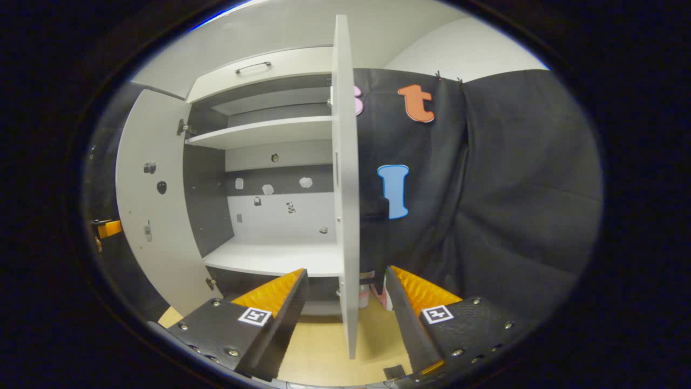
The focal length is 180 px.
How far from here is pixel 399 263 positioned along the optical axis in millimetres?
967

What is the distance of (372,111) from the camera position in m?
0.816

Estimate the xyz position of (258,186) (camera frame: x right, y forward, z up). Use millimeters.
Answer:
(-371, 663, 61)

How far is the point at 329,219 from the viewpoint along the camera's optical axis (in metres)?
0.734

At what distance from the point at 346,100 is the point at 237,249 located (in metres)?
0.691

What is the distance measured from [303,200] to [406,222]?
567 mm

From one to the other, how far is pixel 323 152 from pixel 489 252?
3.352ft

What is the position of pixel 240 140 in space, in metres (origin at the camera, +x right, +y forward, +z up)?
(-0.362, 0.483, 0.227)

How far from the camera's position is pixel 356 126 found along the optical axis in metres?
0.134

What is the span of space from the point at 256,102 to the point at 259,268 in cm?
68.0

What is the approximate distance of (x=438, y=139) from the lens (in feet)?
2.745

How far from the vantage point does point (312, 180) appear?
691 millimetres

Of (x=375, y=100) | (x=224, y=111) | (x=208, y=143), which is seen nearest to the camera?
(x=208, y=143)

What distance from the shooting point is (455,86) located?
0.747 meters

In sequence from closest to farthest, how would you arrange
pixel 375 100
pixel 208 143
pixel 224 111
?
pixel 208 143 < pixel 224 111 < pixel 375 100

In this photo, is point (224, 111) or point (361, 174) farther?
point (361, 174)

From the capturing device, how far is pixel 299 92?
0.481 metres

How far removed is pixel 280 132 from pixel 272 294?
509mm

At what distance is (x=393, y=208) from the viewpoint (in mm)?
893

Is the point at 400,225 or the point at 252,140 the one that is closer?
the point at 252,140

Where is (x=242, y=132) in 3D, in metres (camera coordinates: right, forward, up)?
(-0.292, 0.391, 0.212)

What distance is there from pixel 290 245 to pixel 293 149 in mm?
443
